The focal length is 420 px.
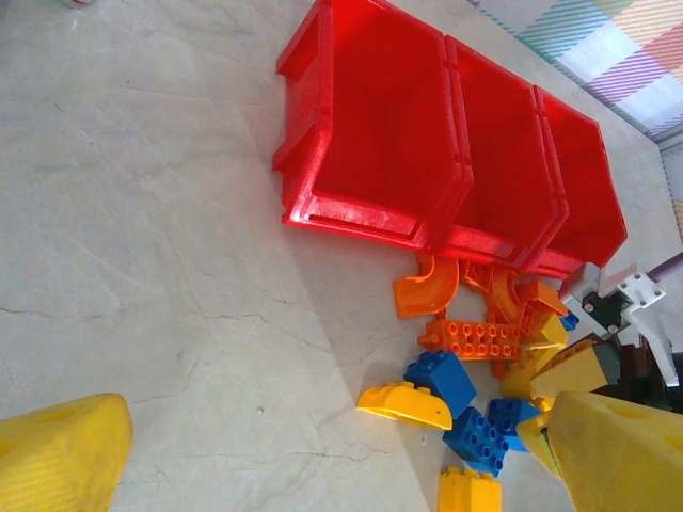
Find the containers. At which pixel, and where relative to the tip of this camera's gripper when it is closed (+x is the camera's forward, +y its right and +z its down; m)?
(352, 217), offset (0.204, 0.011, -0.064)

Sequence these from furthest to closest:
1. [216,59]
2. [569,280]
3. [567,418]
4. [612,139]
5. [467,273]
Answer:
1. [612,139]
2. [467,273]
3. [216,59]
4. [569,280]
5. [567,418]

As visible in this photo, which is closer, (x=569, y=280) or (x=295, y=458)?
(x=295, y=458)

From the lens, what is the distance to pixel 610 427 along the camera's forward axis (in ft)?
0.24

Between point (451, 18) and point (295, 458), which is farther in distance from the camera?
point (451, 18)

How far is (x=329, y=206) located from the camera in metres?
0.28

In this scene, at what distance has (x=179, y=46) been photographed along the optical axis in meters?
0.30

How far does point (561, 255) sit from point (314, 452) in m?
0.30

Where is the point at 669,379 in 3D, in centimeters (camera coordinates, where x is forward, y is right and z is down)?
(25.1, 20.2, 7.4)

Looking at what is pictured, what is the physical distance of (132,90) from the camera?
0.907 ft

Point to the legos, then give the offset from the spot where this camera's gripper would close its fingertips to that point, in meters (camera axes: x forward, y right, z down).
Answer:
[475, 339], offset (0.262, 0.118, 0.035)

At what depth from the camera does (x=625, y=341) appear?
0.30 meters

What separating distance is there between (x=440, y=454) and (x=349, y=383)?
0.325ft

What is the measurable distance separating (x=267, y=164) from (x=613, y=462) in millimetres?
283

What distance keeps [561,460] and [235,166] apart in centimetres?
26.7

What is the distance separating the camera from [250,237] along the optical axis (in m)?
0.29

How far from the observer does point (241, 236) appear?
0.948ft

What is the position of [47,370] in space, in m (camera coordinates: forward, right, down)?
(0.212, -0.147, 0.058)

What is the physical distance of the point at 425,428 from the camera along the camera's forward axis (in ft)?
1.07
